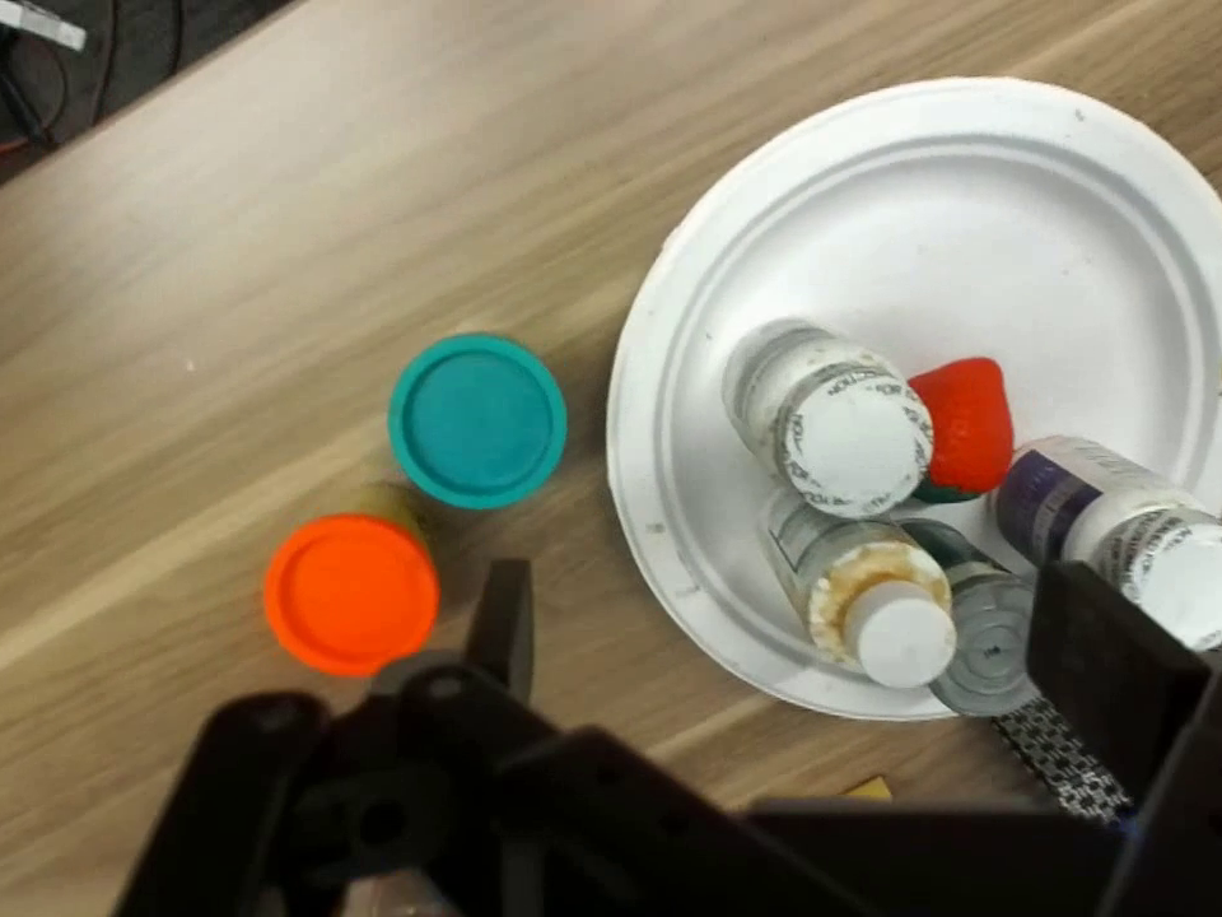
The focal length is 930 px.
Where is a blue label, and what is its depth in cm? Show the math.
Location: (1043, 498)
Edge pixels: (1013, 545), (1063, 469)
Size in pixels = √((1063 − 1013)² + (545 − 469)²) = 91 px
True size ≈ 3.0 cm
Depth = focal length × true size ÷ size in pixels = 930 × 3.0 ÷ 91 = 30.7 cm
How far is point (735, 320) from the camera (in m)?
0.313
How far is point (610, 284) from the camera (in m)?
0.311
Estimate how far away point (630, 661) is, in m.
0.351
